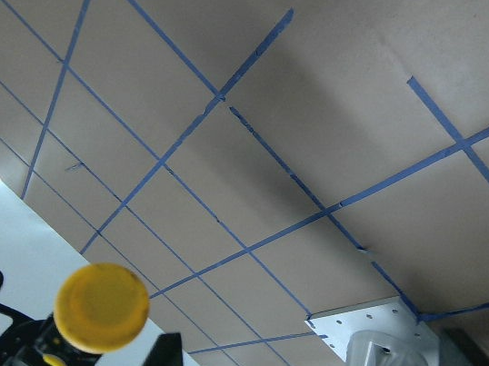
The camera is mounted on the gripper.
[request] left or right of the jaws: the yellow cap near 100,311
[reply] left
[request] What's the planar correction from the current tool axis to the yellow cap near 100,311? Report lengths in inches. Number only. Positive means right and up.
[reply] [-4.6, -1.0]
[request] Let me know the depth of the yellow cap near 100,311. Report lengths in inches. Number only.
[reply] 9.9
